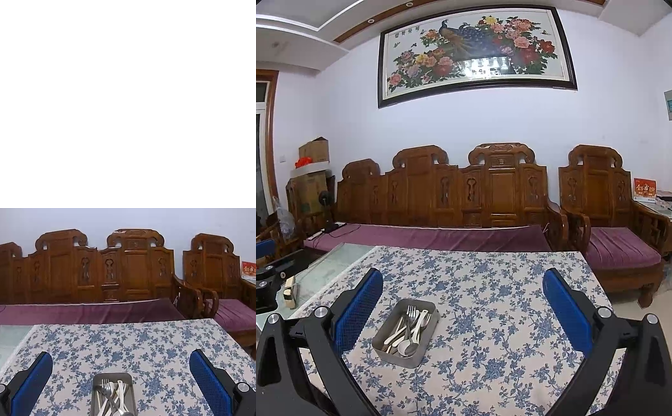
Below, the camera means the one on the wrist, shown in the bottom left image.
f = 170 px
How far does the camera sit from the surface at (145,232)? A rough figure will do.
Answer: About 5 ft.
Quick check: how far is the surface at (246,330) from the utensils at (113,404)? A rough figure will do.
Answer: Approximately 4 ft.
how far past the table at (172,360) is the carved wooden sofa at (93,279), depth-wise
A rough figure will do.
Answer: Close to 3 ft.
Between the utensils at (113,404) and the surface at (238,251), which is further from where the shot was taken?
Answer: The surface at (238,251), I'd say.
